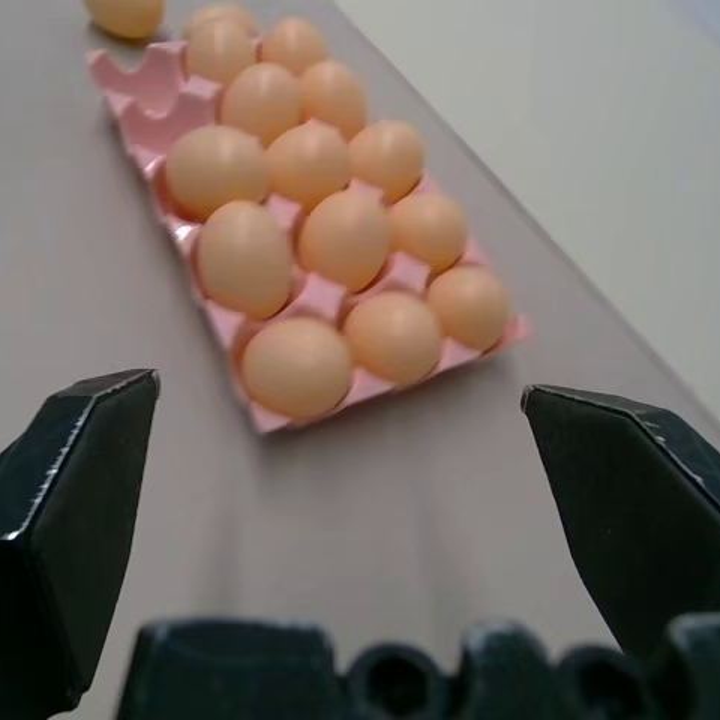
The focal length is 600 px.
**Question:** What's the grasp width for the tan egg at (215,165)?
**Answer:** 4.5 cm.

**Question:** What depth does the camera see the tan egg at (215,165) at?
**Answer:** 25.2 cm.

